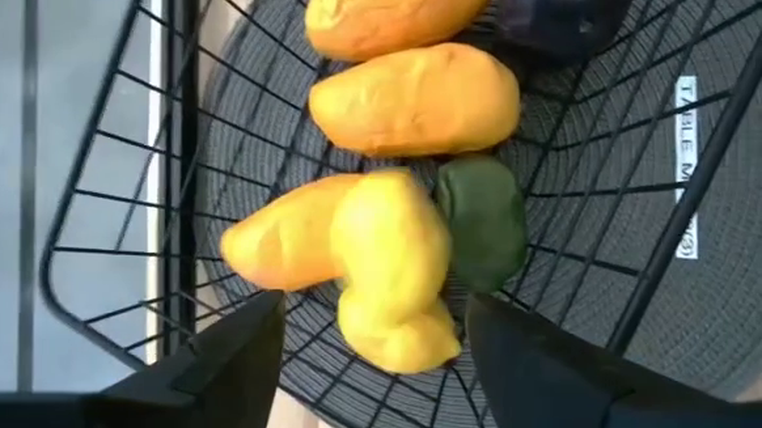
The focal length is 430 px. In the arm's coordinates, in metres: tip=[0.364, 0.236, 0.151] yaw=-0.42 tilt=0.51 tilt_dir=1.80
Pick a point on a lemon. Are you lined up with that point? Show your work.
Lemon: pixel (390, 266)
Going straight down, the gripper lands at: (428, 290)
Gap right in the picture ≈ -0.016 m
Gap up in the picture ≈ 0.011 m
Picture right, in the arm's axes = (cos(yaw), sin(yaw)) = (cos(-0.42), sin(-0.42)) = (0.913, -0.408)
Picture up, in the arm's axes = (-sin(yaw), cos(yaw)) = (0.408, 0.913)
Move = gap right * picture right + gap up * picture up = -0.016 * (0.913, -0.408) + 0.011 * (0.408, 0.913) = (-0.010, 0.017) m
New position = tip + move = (0.364, 0.236) + (-0.010, 0.017) = (0.354, 0.253) m
Distance to move = sqrt((-0.010)^2 + 0.017^2) = 0.01972 m
Lined up (within 0.02 m)? 0.01972 < 0.02, so yes
